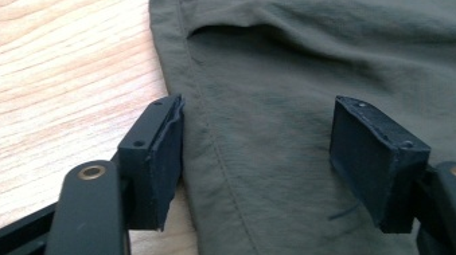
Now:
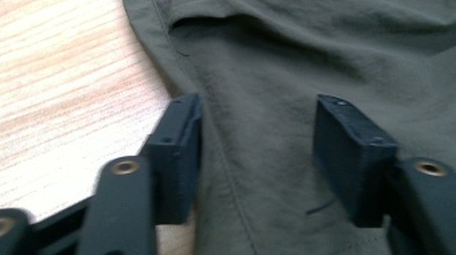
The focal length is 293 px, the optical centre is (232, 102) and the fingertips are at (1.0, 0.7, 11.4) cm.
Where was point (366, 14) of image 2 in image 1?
[399, 24]
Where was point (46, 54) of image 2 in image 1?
[90, 60]
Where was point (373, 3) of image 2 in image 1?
[408, 12]
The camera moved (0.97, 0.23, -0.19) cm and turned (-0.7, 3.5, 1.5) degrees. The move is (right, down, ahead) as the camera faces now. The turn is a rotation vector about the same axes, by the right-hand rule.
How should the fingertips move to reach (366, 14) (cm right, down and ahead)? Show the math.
Same point in image 1: (399, 24)
Lens distortion: small
Corrected for the turn = (399, 24) rotated by (0.7, -3.5, -1.5) degrees = (375, 19)
Disparity in x = 375 - 366 = 9 px, too small to triangulate
Estimated depth: about 12.4 cm
Right of the camera = (x - centre x) * depth / focal length = (366 - 232) * 12.4 / 293 = 5.7 cm
Down from the camera = (y - centre y) * depth / focal length = (14 - 102) * 12.4 / 293 = -3.7 cm
From the fingertips = (right, down, depth) - fingertips = (5.7, -3.7, 12.4) - (1.0, 0.7, 11.4) = (4.7, -4.4, 1.0) cm
Between the fingers? no
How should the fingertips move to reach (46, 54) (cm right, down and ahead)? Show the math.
Same point in image 1: (90, 60)
Lens distortion: small
Corrected for the turn = (90, 60) rotated by (0.7, -3.5, -1.5) degrees = (66, 59)
Disparity in x = 66 - 46 = 20 px
Pixels from centre = 66 - 232 = -166 px
Depth = (focal length * move right - pixels from centre * move ahead) / disparity = (293 * 0.97 - (-166) * (-0.19)) / 20 = (284.21 - 31.54) / 20 = 252.67 / 20 = 12.6 cm
Right of the camera = (x - centre x) * depth / focal length = (46 - 232) * 12.6 / 293 = -8.0 cm
Down from the camera = (y - centre y) * depth / focal length = (54 - 102) * 12.6 / 293 = -2.1 cm
From the fingertips = (right, down, depth) - fingertips = (-8.0, -2.1, 12.6) - (1.0, 0.7, 11.4) = (-9.0, -2.8, 1.2) cm
Between the fingers? no
